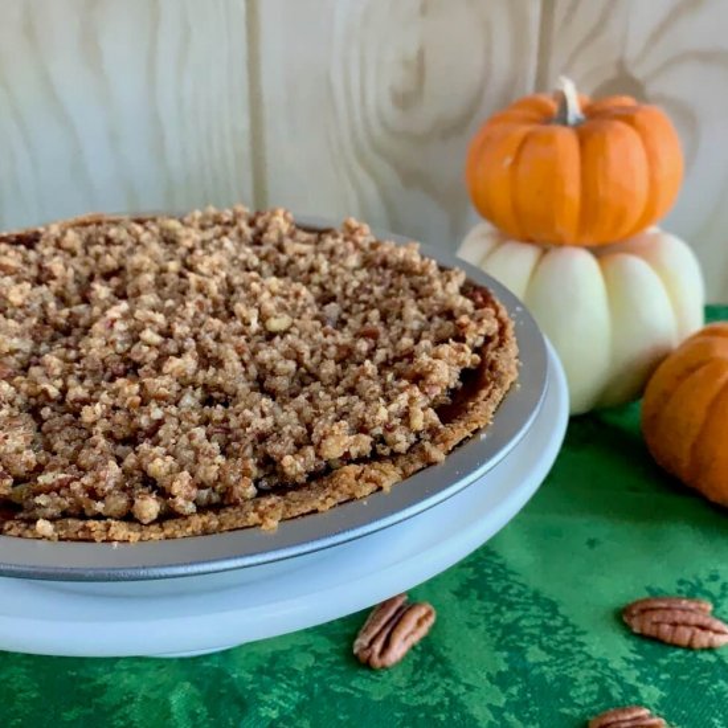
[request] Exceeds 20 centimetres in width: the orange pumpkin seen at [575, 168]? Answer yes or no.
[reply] no
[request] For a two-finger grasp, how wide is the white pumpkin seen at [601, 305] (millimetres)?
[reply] 89 millimetres
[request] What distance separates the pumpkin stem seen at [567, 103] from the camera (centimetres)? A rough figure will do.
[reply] 51 centimetres
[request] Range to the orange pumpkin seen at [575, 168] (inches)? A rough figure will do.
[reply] 20 inches
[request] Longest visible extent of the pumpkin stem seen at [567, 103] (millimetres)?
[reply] 18 millimetres
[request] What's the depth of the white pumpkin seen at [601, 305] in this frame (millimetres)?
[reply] 506 millimetres
